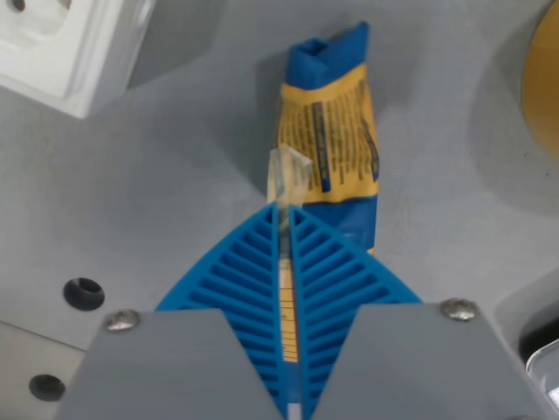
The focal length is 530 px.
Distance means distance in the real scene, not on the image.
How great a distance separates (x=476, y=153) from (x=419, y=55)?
0.05m

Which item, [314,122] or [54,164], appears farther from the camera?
[54,164]

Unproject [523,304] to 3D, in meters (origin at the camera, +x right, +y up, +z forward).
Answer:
(0.110, -0.041, 0.242)

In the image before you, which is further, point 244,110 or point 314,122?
point 244,110

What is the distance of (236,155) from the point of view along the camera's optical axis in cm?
20.9

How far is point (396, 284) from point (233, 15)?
0.12 meters

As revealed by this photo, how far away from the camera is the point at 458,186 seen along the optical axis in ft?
0.71

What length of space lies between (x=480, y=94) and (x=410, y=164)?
3.6 centimetres

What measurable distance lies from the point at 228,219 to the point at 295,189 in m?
0.07

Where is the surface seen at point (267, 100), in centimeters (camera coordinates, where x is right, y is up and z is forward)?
(-0.5, 4.3, 19.9)

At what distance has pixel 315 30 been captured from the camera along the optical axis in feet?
0.62

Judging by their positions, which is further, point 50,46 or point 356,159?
point 356,159

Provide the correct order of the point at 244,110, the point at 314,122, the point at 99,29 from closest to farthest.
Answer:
the point at 99,29, the point at 314,122, the point at 244,110

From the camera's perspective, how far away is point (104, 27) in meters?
0.14

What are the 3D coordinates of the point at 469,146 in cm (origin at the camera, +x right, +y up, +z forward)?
(7.3, 2.7, 20.8)

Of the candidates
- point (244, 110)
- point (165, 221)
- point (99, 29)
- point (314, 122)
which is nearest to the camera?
point (99, 29)

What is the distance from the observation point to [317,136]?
17.6 centimetres

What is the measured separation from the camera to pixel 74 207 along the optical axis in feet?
0.72

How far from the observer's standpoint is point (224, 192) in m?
0.22

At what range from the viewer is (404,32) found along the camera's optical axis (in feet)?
0.62

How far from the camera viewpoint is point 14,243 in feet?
0.74

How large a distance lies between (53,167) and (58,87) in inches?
2.80

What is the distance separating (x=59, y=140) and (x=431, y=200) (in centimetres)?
15.0
